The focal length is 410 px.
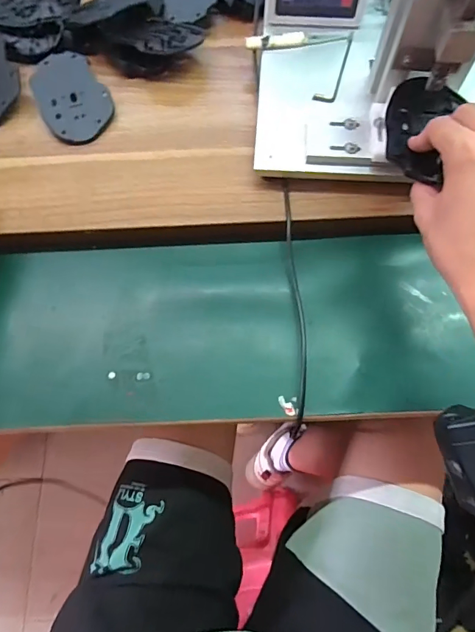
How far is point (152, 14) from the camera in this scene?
0.469 m

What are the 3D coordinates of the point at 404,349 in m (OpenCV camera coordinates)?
(0.162, 0.032, 0.398)

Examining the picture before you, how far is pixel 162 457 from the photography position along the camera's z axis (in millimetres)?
476

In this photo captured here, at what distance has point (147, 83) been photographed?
1.542 ft

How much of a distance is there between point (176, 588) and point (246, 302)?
11.62 inches

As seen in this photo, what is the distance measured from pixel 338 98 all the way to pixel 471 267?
249 mm

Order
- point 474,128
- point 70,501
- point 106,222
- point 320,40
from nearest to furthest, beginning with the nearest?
point 474,128
point 106,222
point 320,40
point 70,501

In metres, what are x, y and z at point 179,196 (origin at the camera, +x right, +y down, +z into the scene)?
(-0.059, -0.120, 0.409)

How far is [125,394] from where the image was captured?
37.1 centimetres

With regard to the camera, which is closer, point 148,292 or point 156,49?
point 148,292

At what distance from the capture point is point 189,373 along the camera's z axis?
375mm

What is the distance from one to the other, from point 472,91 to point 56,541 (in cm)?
120.1

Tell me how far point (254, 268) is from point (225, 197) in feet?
0.258

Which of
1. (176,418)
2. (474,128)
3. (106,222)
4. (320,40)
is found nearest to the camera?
(474,128)

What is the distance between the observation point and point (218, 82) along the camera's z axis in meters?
0.457

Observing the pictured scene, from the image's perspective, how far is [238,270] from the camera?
40.0cm

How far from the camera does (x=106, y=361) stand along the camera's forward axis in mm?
378

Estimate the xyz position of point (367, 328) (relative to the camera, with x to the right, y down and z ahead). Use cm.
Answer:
(13.2, 1.3, 41.5)

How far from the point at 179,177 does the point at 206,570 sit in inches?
16.43

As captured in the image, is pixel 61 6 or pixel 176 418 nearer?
pixel 176 418

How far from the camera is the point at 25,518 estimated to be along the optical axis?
3.312ft

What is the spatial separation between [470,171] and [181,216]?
0.249 meters

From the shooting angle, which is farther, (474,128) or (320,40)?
(320,40)
